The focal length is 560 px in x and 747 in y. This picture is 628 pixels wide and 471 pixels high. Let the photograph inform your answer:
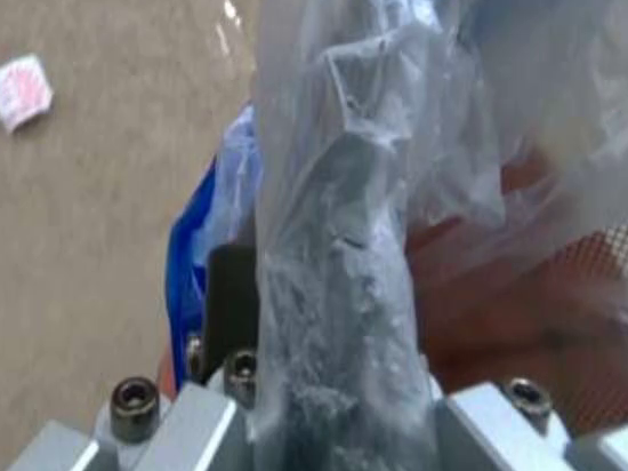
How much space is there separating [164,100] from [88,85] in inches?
2.73

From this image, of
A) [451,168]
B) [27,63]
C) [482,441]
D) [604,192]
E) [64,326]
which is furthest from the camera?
[27,63]

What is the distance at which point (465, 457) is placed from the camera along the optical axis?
0.288ft

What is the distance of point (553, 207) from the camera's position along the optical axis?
0.607 ft

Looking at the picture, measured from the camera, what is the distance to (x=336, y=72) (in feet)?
0.349

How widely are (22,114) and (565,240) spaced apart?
0.417m

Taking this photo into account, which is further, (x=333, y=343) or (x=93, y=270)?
(x=93, y=270)

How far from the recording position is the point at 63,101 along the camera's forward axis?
0.468m

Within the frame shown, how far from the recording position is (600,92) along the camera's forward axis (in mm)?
172

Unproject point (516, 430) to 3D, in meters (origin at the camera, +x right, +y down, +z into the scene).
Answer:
(0.029, 0.021, 0.086)

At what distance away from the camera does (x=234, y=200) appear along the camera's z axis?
0.492 ft

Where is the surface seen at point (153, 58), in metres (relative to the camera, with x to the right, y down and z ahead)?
(-0.151, -0.125, 0.515)

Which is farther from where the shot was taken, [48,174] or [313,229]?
[48,174]

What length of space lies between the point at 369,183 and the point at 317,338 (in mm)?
23

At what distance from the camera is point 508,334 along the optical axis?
21.7cm

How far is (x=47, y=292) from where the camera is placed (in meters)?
0.414

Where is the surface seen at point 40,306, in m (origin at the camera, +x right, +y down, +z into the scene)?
(-0.210, 0.041, 0.409)

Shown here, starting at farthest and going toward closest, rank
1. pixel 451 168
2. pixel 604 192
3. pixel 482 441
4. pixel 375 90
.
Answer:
pixel 604 192, pixel 451 168, pixel 375 90, pixel 482 441

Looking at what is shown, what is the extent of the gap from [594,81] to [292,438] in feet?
0.414

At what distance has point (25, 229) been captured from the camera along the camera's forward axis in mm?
423

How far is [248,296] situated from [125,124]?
40.1 cm

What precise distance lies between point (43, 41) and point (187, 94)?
135 mm

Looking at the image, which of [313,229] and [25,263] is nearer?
[313,229]
